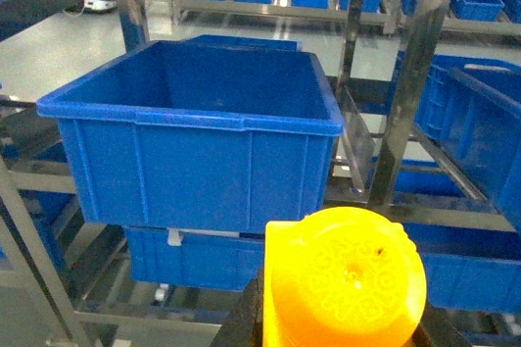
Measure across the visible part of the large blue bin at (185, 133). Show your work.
True size ≈ 33.1 cm
Opposite edges: (59, 125), (333, 143)
Size in the image = √((333 − 59)² + (143 − 125)²) = 275 px
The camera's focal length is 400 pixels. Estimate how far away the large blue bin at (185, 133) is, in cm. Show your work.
Depth = focal length × true size / size in the image = 400 × 33.1 / 275 = 48.1 cm
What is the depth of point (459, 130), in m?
0.844
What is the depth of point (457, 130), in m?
0.851
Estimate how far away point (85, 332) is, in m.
1.024
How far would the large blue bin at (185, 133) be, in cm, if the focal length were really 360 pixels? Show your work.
Depth = focal length × true size / size in the image = 360 × 33.1 / 275 = 43.3 cm
